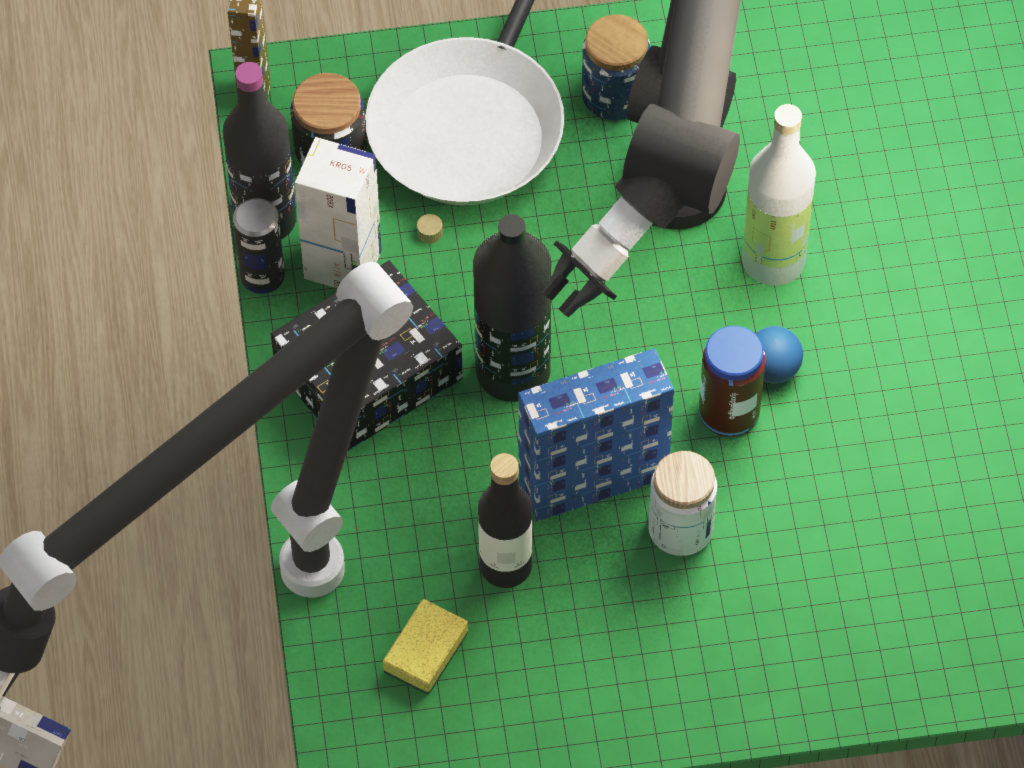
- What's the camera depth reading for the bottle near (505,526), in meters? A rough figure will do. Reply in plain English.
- The estimated depth of the bottle near (505,526) from the camera is 4.2 m.
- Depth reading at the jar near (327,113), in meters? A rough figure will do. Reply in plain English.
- Along the camera's viewing axis, the jar near (327,113) is 4.5 m out.
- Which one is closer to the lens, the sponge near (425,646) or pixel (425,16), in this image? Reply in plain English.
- Weighing the sponge near (425,646) against pixel (425,16) for camera distance, the nearer is the sponge near (425,646).
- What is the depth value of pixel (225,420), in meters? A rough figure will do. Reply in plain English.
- Looking through the camera, pixel (225,420) is about 3.9 m away.
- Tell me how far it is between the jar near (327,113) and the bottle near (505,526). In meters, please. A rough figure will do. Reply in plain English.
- The distance of the jar near (327,113) from the bottle near (505,526) is about 0.6 m.
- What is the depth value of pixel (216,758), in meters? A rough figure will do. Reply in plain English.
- The depth of pixel (216,758) is 5.2 m.
